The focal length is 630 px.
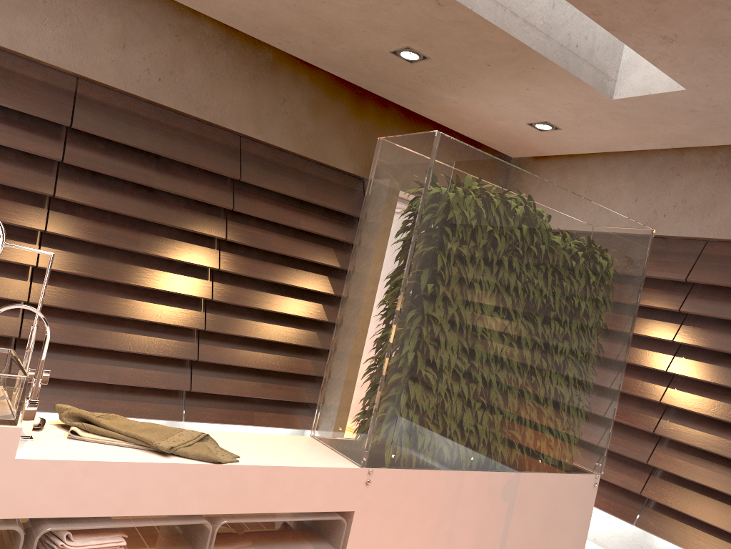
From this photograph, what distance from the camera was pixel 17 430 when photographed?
1.56m

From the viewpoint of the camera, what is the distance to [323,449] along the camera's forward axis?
2.32 metres

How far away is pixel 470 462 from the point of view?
249 cm

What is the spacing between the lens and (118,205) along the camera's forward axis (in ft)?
11.5

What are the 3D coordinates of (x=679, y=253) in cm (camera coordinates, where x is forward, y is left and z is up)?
(404, -200, 13)

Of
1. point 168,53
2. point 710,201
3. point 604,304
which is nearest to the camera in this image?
point 604,304

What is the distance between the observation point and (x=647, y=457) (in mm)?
3853

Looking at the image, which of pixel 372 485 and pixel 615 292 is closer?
pixel 372 485

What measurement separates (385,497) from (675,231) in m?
2.84

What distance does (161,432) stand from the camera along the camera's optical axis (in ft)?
6.35

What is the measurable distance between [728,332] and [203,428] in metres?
3.25

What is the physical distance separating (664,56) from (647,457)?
93.3 inches

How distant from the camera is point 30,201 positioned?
332 cm

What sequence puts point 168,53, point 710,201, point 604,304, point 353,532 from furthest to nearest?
point 710,201
point 168,53
point 604,304
point 353,532

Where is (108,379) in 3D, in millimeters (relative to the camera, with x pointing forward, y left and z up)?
(3573, 1453, -590)

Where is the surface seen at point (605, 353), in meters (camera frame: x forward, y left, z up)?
(2.93, -1.11, -0.36)

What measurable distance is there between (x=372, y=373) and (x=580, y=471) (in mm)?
1301

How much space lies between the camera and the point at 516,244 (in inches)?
98.7

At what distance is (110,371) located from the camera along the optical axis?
11.8ft

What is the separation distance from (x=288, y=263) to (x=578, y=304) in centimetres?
206

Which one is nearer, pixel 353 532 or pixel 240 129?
pixel 353 532

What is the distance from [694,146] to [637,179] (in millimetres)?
575

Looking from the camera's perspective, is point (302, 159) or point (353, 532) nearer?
point (353, 532)
